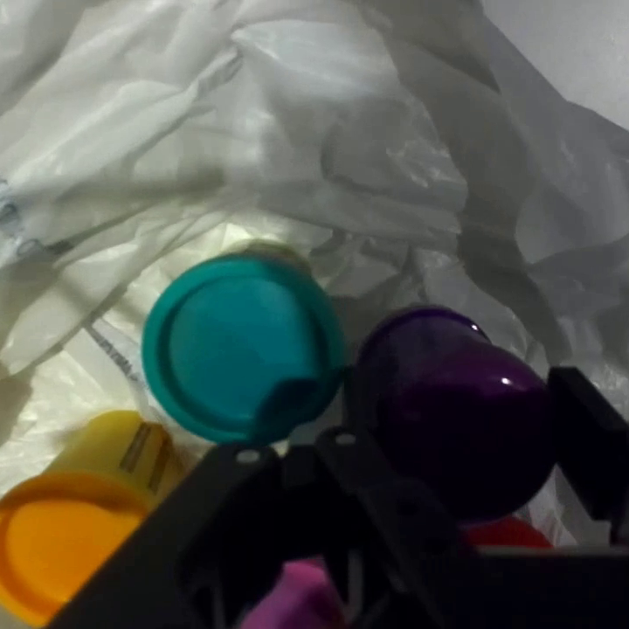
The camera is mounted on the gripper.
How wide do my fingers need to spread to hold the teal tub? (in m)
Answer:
0.050
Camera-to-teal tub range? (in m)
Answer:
0.160
